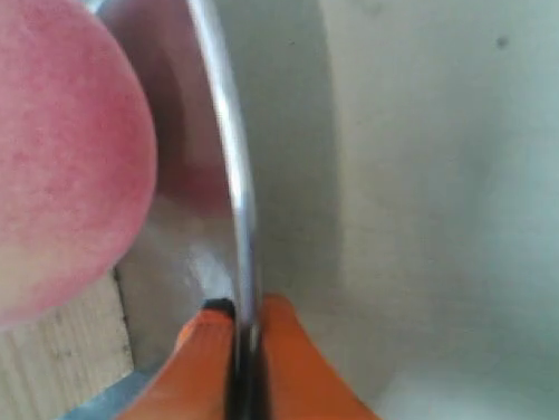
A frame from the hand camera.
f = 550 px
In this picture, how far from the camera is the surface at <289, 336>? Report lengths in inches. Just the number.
3.9

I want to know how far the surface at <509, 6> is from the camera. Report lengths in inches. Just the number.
4.4

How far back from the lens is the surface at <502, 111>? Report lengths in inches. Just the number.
4.5

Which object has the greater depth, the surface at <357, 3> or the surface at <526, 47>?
surface at <357, 3>

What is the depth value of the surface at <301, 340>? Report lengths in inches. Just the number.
3.9

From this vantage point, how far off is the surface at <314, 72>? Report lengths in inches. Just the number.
5.6

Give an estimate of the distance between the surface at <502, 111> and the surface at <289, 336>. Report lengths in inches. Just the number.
2.5

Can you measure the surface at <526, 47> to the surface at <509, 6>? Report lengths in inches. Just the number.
0.4

